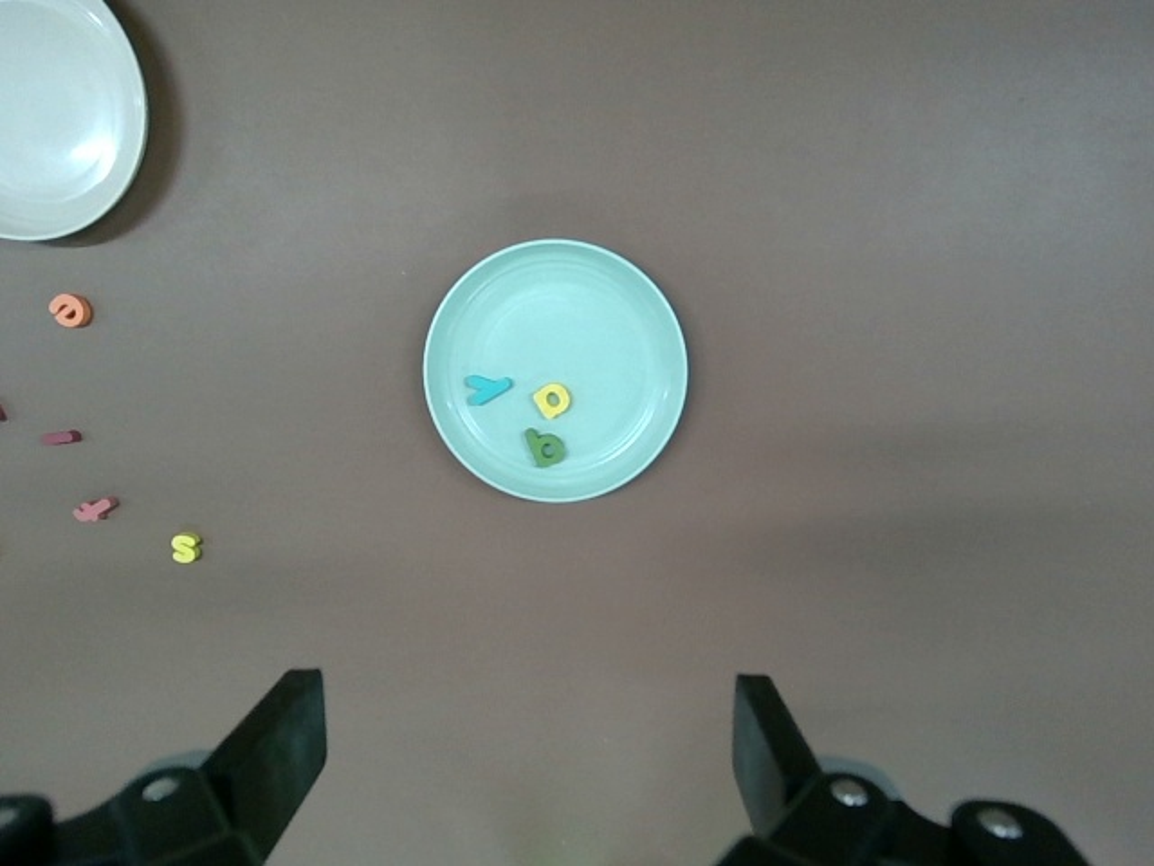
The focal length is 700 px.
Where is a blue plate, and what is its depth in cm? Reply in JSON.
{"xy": [563, 314], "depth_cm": 53.4}
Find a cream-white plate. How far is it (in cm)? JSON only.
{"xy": [74, 103], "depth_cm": 51.6}
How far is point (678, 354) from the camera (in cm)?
52.3
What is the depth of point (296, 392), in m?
0.560
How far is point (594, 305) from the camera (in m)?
0.532
